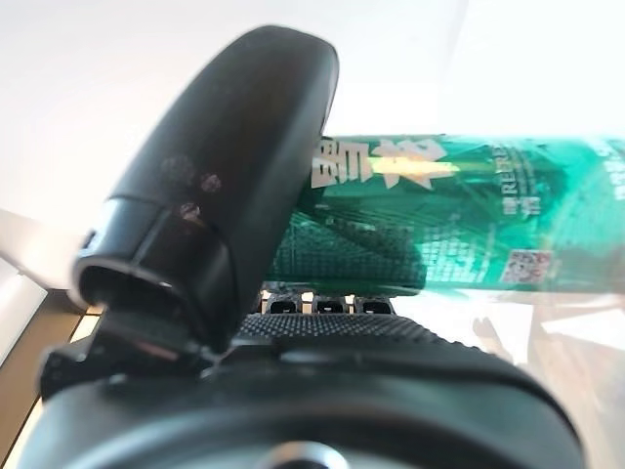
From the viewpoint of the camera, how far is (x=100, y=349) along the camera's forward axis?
0.052 meters

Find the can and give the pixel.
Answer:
(468, 215)

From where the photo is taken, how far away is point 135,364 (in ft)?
0.169

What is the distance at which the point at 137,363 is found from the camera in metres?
0.051
